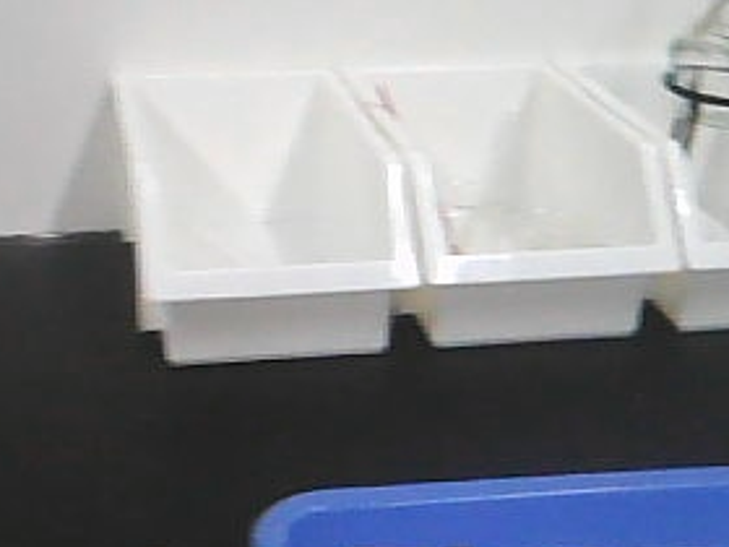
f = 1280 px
- I'd like to know which is nearer the camera: the surface at (121, 431) or the surface at (290, 225).
- The surface at (121, 431).
- I'd like to know which is nearer the camera: the surface at (381, 451) or the surface at (63, 69).
- The surface at (381, 451).
- Along the viewing direction, how far away is the surface at (27, 303)? I need it in cm.
- 79.6 centimetres.
- Distance between the surface at (290, 225) and the surface at (381, 451) please
I need it in cm.
- 27.4 centimetres.
- camera to the surface at (631, 363) distance pls
I need it in cm.
- 75.8 centimetres.
